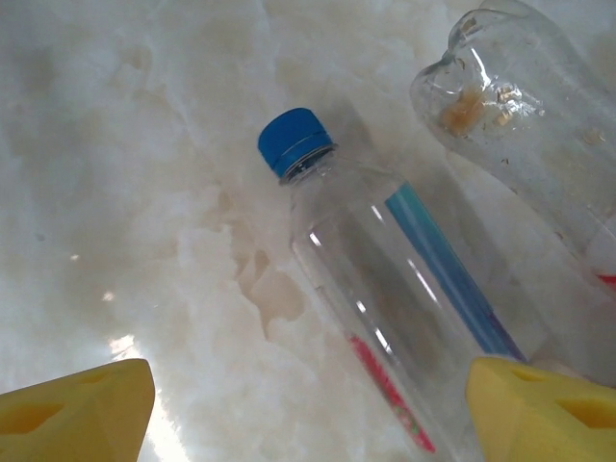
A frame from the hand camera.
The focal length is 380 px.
For the fingers to line up with the blue-capped bottle @ (416, 318), the hand should shift 0.040 m right.
The approach-axis offset between the TCP and the blue-capped bottle @ (416, 318) is 0.046 m.
